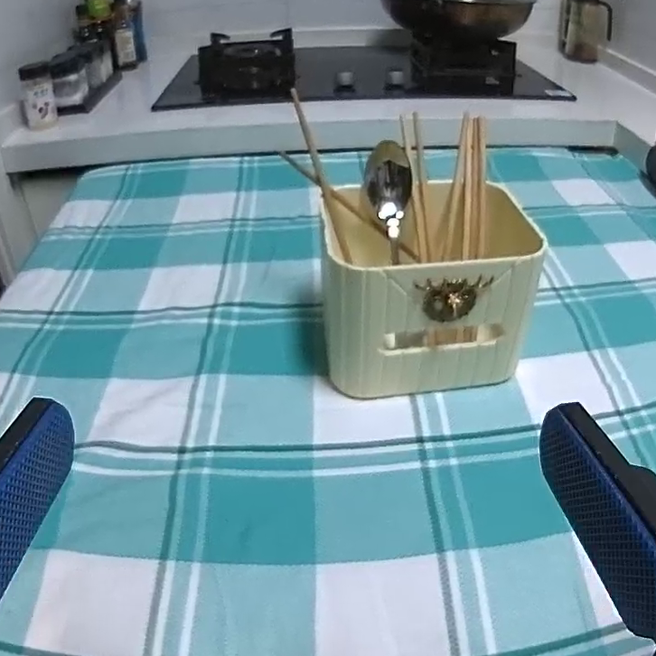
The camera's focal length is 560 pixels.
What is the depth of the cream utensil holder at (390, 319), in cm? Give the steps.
True size ≈ 15.7 cm
Edges: (323, 303), (539, 278)
Size in pixels = √((539 − 323)² + (303 − 278)²) = 217 px
Depth = focal length × true size ÷ size in pixels = 560 × 15.7 ÷ 217 = 40.5 cm
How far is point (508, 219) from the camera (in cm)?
44.1
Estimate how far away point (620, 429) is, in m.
0.370
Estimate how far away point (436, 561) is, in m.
0.298
